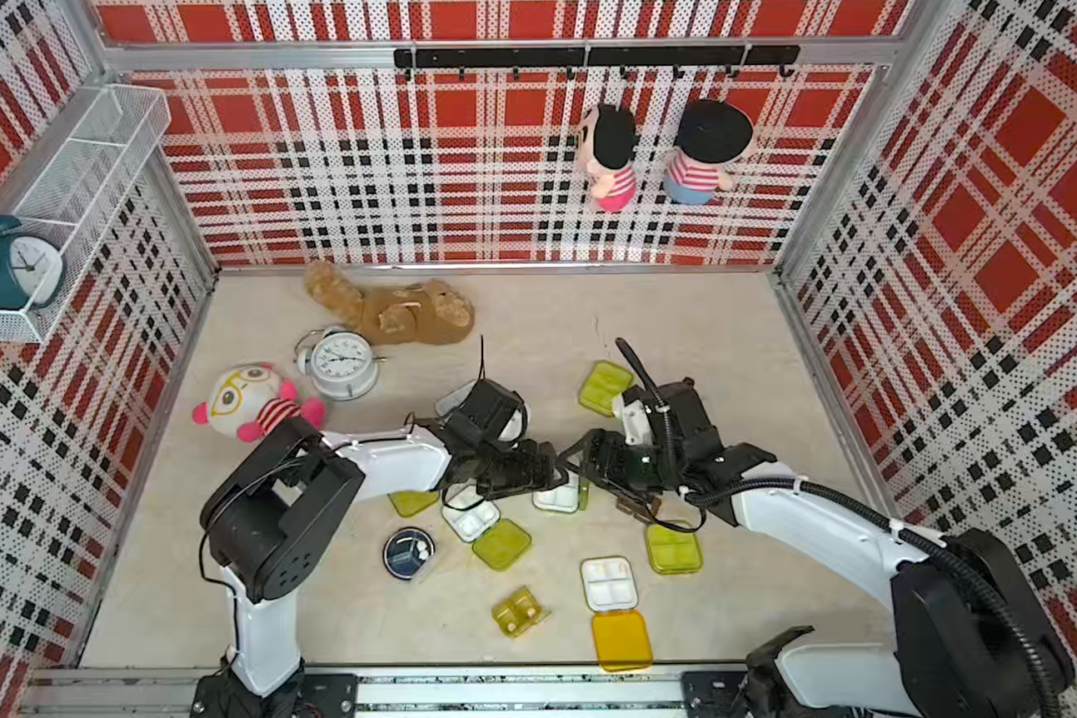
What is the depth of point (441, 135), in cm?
105.6
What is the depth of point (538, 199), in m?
1.178
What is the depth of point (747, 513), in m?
0.601
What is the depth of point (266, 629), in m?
0.570
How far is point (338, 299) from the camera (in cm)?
103.7
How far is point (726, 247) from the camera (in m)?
1.251
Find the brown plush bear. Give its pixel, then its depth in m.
(433, 313), 1.039 m
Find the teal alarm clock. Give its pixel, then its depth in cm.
(31, 269), 66.0 cm
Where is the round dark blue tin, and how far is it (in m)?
(409, 553), 0.868 m
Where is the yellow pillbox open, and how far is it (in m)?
(612, 595), 0.835 m
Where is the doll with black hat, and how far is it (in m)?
(713, 134), 0.943 m
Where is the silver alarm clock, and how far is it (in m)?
(341, 363), 1.047 m
